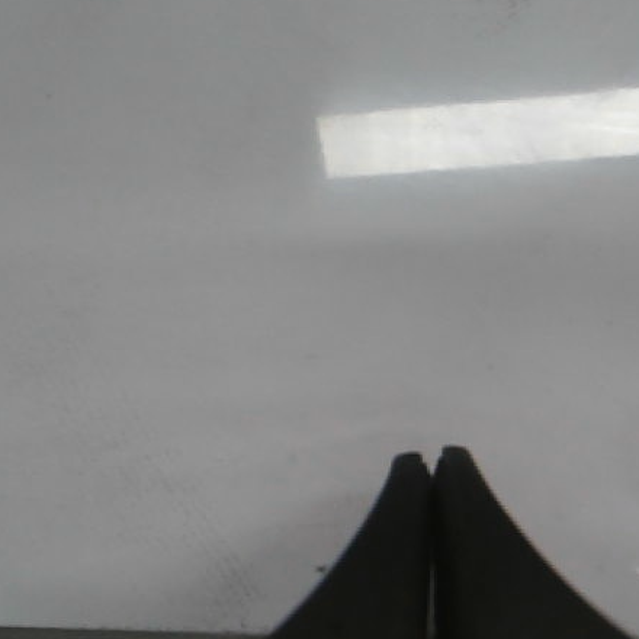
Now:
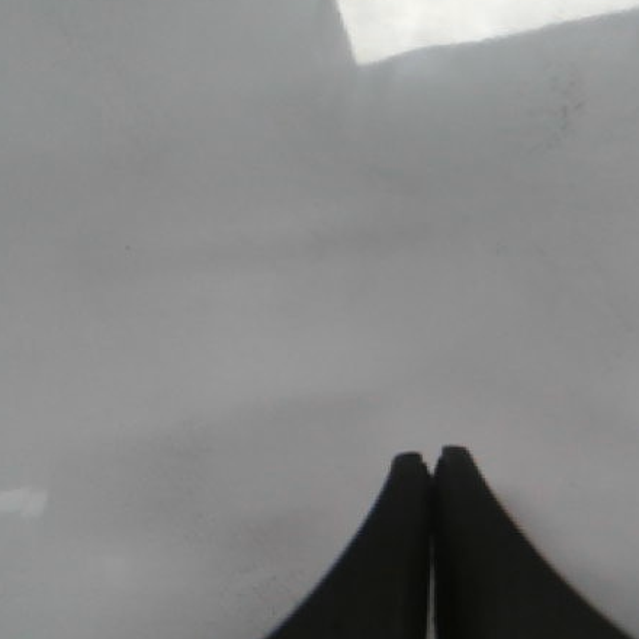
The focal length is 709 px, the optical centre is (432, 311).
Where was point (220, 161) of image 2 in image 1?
[160, 19]
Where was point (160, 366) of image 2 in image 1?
[57, 218]
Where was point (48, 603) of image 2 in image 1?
out of view
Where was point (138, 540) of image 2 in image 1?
out of view
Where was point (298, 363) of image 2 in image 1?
[209, 226]
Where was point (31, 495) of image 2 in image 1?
out of view
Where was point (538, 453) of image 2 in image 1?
[455, 337]
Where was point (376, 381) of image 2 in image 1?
[292, 250]
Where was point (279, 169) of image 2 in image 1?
[220, 31]
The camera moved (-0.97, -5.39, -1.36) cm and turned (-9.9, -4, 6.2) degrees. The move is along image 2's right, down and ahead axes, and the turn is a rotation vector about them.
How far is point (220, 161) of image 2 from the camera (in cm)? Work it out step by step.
In image 1: (160, 19)
Lens distortion: small
Without the rotation = (160, 19) rotated by (9.9, 4, -6.2) degrees = (156, -94)
Parallax in y = -94 - 161 = -255 px
Pixels from centre = -94 - 311 = -405 px
Depth = (focal length × move down - pixels from centre × move ahead) / parallax = (709 × (-5.39) - (-405) × (-1.36)) / (-255) = (-3821.51 - 550.8) / (-255) = -4372.31 / (-255) = 17.1 cm
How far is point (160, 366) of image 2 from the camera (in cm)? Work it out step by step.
In image 1: (57, 218)
Lens distortion: small
Without the rotation = (57, 218) rotated by (9.9, 4, -6.2) degrees = (93, 134)
Parallax in y = 134 - 366 = -232 px
Pixels from centre = 134 - 311 = -177 px
Depth = (focal length × move down - pixels from centre × move ahead) / parallax = (709 × (-5.39) - (-177) × (-1.36)) / (-232) = (-3821.51 - 240.72) / (-232) = -4062.23 / (-232) = 17.5 cm
